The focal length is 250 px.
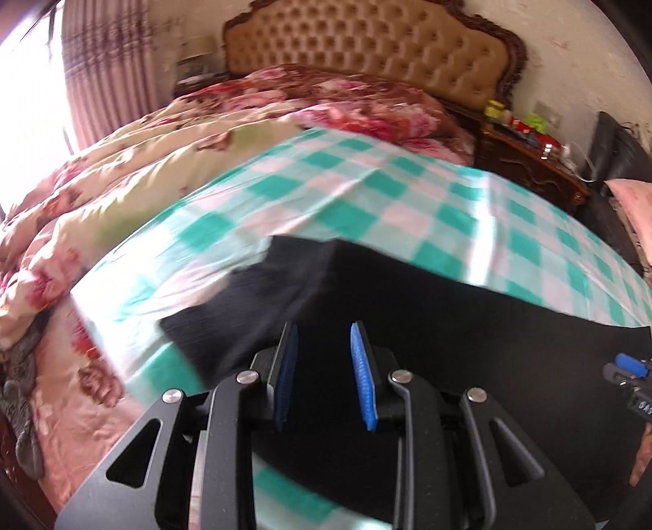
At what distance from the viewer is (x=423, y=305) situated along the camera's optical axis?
185mm

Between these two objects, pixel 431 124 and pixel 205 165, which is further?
pixel 431 124

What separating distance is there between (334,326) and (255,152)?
1.487 ft

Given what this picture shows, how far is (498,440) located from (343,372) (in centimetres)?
10.1

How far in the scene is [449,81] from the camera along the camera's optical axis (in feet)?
3.018

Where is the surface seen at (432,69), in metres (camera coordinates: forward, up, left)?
(0.926, 1.043, -0.562)

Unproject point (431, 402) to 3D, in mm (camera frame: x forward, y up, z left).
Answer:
(61, -39, -31)

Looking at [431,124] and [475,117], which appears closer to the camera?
[431,124]

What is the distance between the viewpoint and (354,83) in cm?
94.6

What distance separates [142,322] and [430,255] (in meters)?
0.296

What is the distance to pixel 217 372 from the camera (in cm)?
12.9

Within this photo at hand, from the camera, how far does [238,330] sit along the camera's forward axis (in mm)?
150

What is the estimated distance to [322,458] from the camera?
0.108m

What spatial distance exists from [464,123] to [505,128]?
0.274 m

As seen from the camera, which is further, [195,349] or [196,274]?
[196,274]

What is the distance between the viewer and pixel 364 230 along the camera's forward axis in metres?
0.277

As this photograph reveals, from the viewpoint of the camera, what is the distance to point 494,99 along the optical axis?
0.840m
